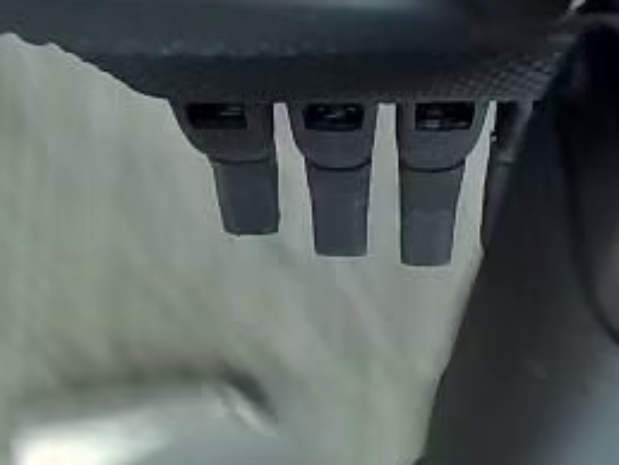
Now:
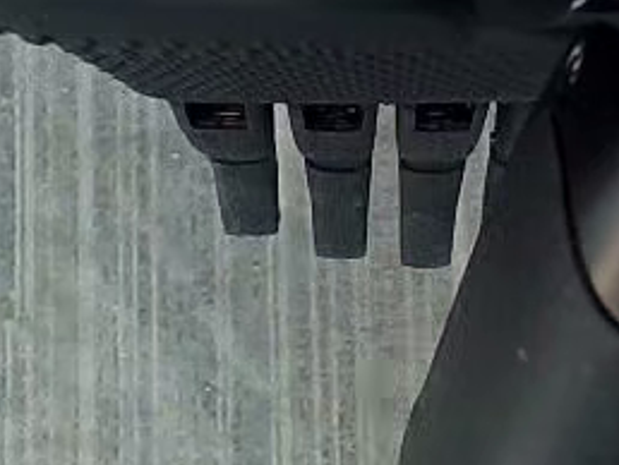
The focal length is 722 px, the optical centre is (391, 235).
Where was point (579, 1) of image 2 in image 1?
on the gripper
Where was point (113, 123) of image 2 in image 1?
out of view
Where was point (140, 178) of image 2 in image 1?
out of view
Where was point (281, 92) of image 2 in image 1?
on the gripper
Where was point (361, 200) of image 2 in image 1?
on the gripper
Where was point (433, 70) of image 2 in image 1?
on the gripper
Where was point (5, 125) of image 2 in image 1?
out of view
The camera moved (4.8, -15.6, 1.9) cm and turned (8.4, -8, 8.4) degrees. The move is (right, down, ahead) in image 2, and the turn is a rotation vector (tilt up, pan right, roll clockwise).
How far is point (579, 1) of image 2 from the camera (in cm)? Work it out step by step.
In image 1: it moves with the camera, so can't triangulate
Depth ≈ 5.9 cm
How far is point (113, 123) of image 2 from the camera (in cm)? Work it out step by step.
In image 1: out of view, so can't triangulate
Depth ≈ 58.0 cm
